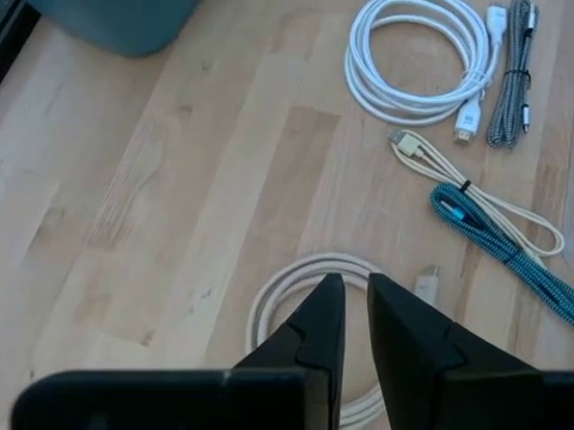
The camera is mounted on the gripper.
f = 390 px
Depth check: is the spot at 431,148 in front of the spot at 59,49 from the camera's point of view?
Yep.
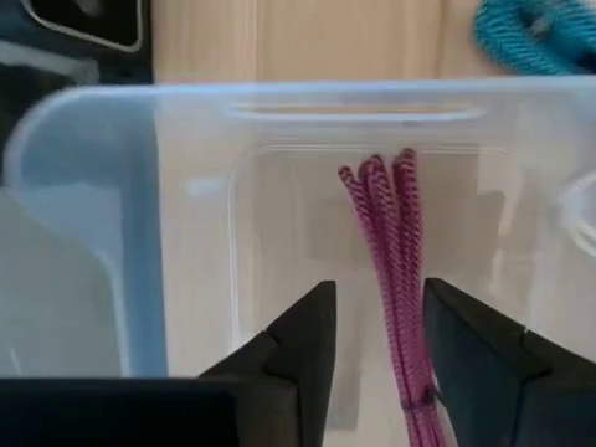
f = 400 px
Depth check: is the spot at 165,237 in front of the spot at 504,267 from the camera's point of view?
Nope.
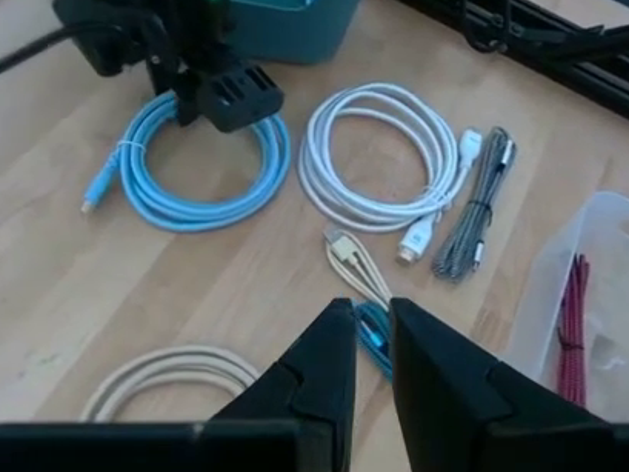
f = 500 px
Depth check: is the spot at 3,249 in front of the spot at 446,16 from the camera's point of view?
Yep.
